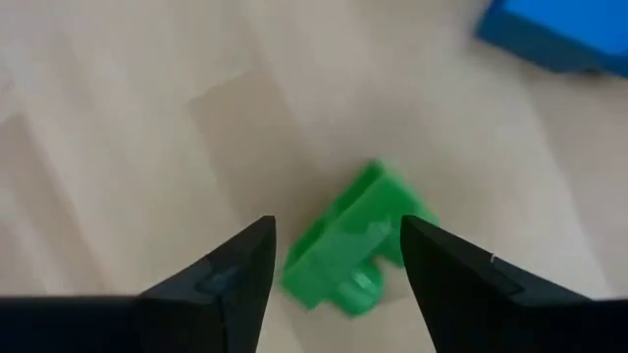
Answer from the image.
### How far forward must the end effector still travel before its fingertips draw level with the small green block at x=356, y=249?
0.4 in

